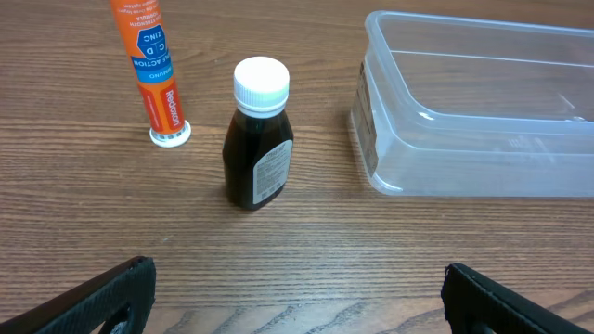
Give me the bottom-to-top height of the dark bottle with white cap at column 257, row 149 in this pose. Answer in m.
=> 0.111 meters
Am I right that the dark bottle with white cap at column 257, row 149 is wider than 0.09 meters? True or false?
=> false
